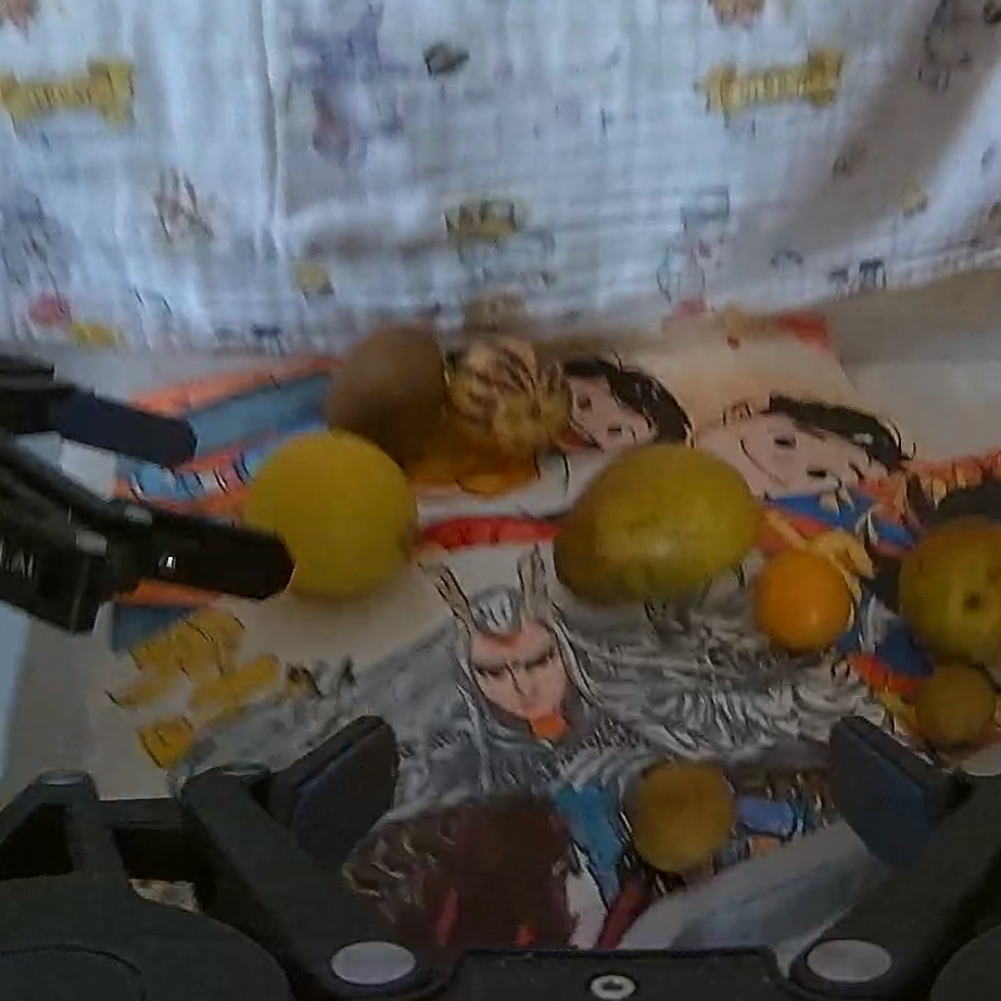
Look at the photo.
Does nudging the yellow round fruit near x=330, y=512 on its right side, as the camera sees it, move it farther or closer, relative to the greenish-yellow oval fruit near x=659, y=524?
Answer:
farther
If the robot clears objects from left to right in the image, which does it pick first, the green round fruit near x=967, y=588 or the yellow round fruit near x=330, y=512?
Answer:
the yellow round fruit
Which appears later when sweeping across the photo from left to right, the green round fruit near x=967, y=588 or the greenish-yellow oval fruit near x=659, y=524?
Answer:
the green round fruit
